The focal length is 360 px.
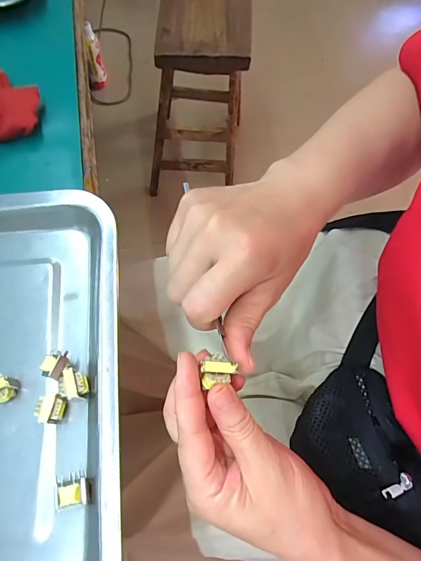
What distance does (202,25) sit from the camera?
2.679 ft

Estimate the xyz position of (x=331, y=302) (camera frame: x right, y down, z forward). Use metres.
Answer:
(0.114, 0.023, 0.351)

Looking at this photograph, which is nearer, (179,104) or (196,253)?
(196,253)

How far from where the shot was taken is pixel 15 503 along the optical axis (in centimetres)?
20.4

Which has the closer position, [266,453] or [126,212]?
[266,453]

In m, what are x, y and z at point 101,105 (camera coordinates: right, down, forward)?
(-0.394, -0.616, 1.300)

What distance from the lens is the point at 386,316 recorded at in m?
0.255

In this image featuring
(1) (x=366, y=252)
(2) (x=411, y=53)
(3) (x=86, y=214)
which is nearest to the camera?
(3) (x=86, y=214)

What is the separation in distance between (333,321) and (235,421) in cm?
18.7

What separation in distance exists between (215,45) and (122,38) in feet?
2.549

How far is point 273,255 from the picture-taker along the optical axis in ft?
0.656

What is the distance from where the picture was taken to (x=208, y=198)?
8.70 inches

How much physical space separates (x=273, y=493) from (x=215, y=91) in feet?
4.036

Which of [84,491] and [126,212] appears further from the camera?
[126,212]

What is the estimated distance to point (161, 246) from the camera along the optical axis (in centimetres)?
110.9

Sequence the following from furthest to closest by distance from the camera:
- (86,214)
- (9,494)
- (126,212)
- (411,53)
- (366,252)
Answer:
(126,212)
(366,252)
(411,53)
(86,214)
(9,494)

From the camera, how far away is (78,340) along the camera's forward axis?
0.249 m

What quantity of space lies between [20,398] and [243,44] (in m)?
0.820

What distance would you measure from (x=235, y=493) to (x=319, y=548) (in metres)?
0.053

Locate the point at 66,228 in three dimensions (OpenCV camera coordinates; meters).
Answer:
(-0.116, -0.041, 0.281)

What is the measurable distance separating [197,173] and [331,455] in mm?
954

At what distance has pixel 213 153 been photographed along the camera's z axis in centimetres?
107.2

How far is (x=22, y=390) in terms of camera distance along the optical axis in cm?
23.4
